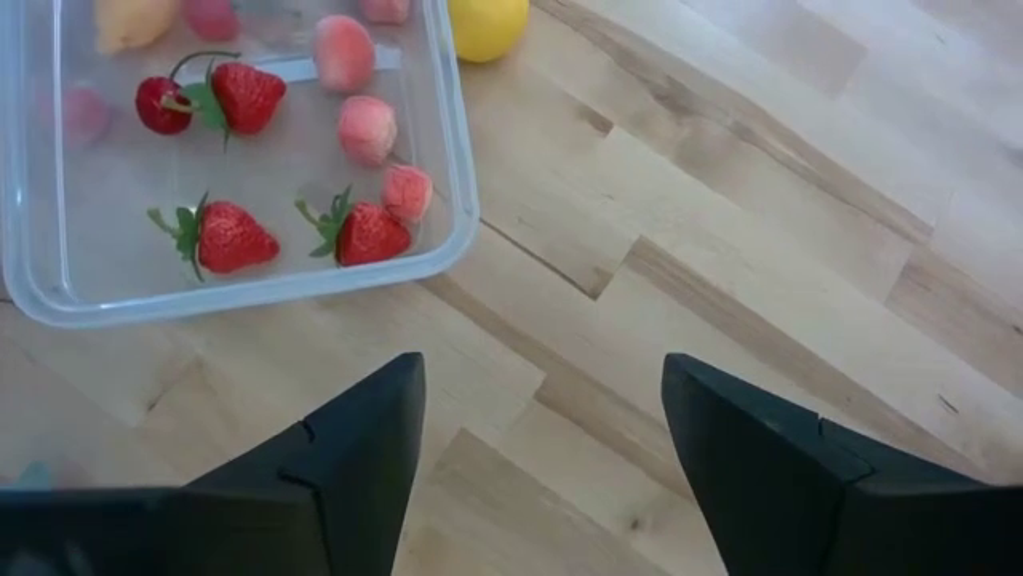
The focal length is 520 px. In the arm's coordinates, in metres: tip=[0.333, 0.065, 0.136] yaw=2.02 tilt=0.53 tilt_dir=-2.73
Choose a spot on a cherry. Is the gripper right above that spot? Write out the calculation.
Cherry: at (162, 104)
Going straight down, the gripper lands at: (525, 377)
Offset right in the picture ≈ -0.171 m
Offset up in the picture ≈ 0.125 m
Picture right, in the arm's axes = (cos(yaw), sin(yaw)) = (cos(2.02), sin(2.02)) = (-0.434, 0.901)
Picture up, in the arm's axes = (-sin(yaw), cos(yaw)) = (-0.901, -0.434)
Move = offset right × picture right + offset up × picture up = -0.171 × (-0.434, 0.901) + 0.125 × (-0.901, -0.434) = (-0.038, -0.208) m
Goal = tip + move = (0.333, 0.065) + (-0.038, -0.208) = (0.295, -0.143) m
Length of the move = √((-0.038)² + (-0.208)²) = 0.211 m
Lined up (within 0.02 m)? 0.211 ≥ 0.02, so no
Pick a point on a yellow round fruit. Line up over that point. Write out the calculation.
Yellow round fruit: at (488, 24)
Going straight down, the gripper lands at: (525, 377)
Offset right in the picture ≈ -0.019 m
Offset up in the picture ≈ 0.169 m
Picture right, in the arm's axes = (cos(yaw), sin(yaw)) = (cos(2.02), sin(2.02)) = (-0.434, 0.901)
Picture up, in the arm's axes = (-sin(yaw), cos(yaw)) = (-0.901, -0.434)
Move = offset right × picture right + offset up × picture up = -0.019 × (-0.434, 0.901) + 0.169 × (-0.901, -0.434) = (-0.144, -0.090) m
Goal = tip + move = (0.333, 0.065) + (-0.144, -0.090) = (0.189, -0.025) m
Length of the move = √((-0.144)² + (-0.090)²) = 0.170 m
Lined up before the move (within 0.02 m)? 0.170 ≥ 0.02, so no
